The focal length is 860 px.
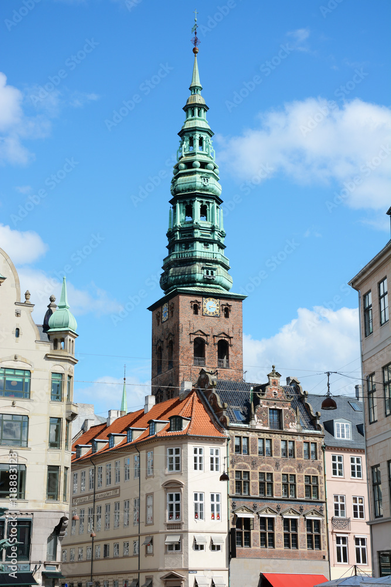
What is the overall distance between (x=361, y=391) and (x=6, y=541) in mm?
38488

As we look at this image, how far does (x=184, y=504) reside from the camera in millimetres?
58688

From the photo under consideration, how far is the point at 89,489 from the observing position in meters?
72.1

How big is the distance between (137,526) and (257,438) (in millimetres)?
10772

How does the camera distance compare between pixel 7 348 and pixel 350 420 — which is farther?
pixel 350 420

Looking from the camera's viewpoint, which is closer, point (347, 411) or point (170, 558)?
point (170, 558)

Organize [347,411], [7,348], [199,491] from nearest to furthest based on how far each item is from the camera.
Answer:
[7,348] < [199,491] < [347,411]

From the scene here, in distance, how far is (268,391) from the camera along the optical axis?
65000mm

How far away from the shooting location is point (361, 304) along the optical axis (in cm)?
4231

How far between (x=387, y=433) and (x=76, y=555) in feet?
135

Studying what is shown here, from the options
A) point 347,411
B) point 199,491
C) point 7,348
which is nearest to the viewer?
point 7,348

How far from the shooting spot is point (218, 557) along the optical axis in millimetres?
58500

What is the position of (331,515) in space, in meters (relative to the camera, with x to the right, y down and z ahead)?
(10.03, 16.36, 63.44)

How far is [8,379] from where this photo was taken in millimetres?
49438

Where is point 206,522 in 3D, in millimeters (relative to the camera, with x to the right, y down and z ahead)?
(719, 15595, 58625)

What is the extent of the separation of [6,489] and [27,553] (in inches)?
143

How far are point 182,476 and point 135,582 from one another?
8.64 metres

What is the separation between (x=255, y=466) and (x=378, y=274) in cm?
2612

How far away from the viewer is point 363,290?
42156 mm

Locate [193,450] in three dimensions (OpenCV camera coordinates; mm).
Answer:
(-123, 10973, 60219)

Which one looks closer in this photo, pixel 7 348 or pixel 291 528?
pixel 7 348

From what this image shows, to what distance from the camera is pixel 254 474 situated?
61812 millimetres

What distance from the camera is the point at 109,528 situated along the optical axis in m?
66.9
